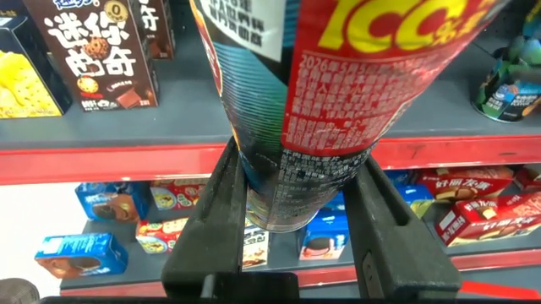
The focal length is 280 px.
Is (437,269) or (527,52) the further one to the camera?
(527,52)

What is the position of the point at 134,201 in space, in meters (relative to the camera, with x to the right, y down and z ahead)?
(-0.312, 0.104, 0.639)

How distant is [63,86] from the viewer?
1.068 ft

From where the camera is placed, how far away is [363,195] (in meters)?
0.088

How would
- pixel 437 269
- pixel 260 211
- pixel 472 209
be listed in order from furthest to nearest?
pixel 472 209 → pixel 260 211 → pixel 437 269

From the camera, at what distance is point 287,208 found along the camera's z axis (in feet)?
0.343

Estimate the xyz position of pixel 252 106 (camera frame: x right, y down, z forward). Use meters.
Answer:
(-0.004, -0.011, 0.061)

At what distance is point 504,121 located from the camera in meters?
0.380

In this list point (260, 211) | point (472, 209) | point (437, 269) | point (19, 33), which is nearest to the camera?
point (437, 269)

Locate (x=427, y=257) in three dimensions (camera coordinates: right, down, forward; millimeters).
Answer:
(40, 26, 70)

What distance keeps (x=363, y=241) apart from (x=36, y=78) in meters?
0.365

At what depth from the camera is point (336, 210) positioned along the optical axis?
1.960 ft

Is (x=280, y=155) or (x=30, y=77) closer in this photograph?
(x=280, y=155)

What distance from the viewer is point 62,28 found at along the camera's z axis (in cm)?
26.8

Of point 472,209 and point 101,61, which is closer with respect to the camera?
point 101,61

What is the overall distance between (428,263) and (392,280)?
1.1 cm

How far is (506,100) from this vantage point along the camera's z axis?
363 mm

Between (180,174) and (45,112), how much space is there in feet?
0.578

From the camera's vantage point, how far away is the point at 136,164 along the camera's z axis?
0.310 m

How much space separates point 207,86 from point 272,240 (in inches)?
16.57

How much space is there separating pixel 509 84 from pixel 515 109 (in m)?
0.038

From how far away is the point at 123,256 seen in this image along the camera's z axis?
614mm

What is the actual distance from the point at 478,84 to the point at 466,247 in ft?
1.427
